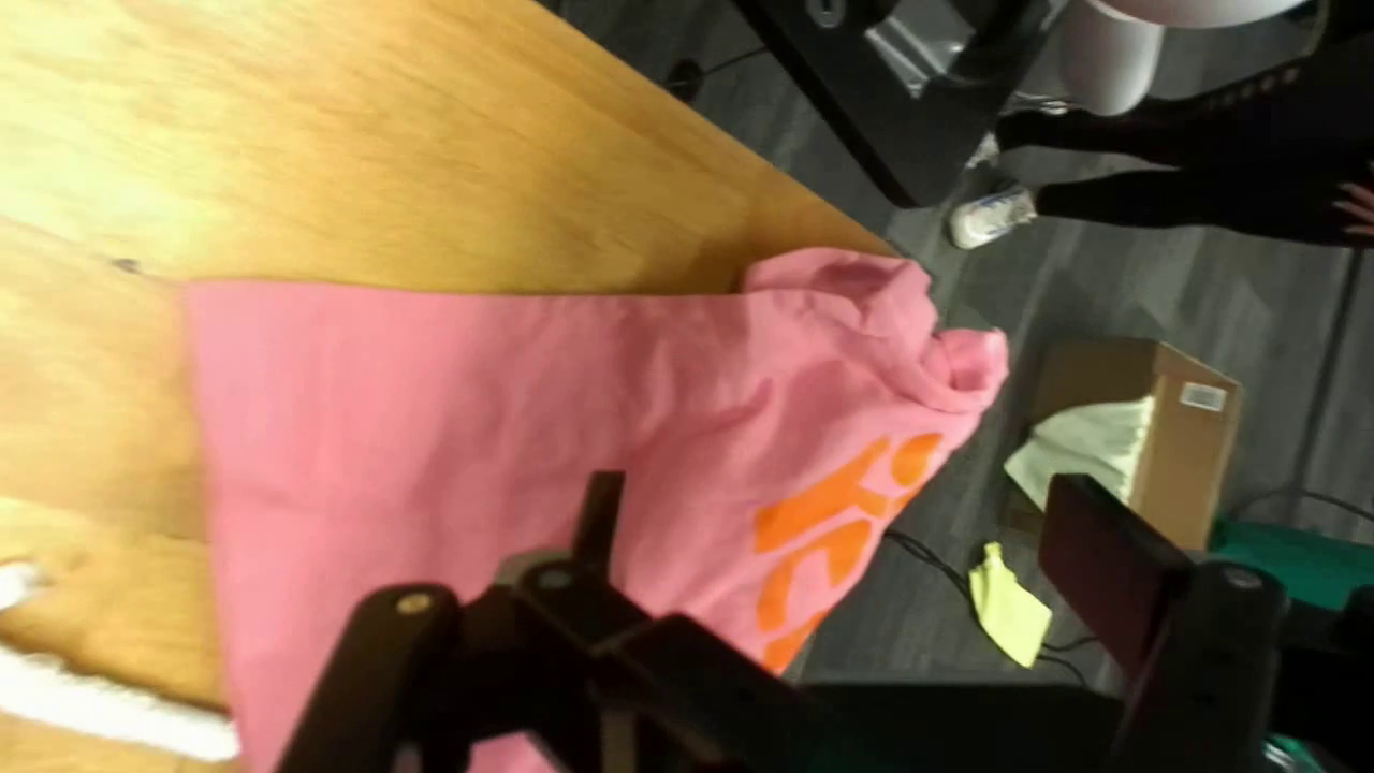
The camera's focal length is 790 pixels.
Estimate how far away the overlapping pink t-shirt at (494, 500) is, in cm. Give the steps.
Physical size ≈ 26.9 cm
Edge pixels: (211, 529), (947, 456)
Size in the image = √((947 − 211)² + (529 − 456)²) = 740 px
Depth = focal length × physical size ÷ size in the image = 790 × 26.9 ÷ 740 = 28.7 cm
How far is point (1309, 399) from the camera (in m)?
2.320
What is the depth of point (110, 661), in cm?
24.2
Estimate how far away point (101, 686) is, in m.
0.237
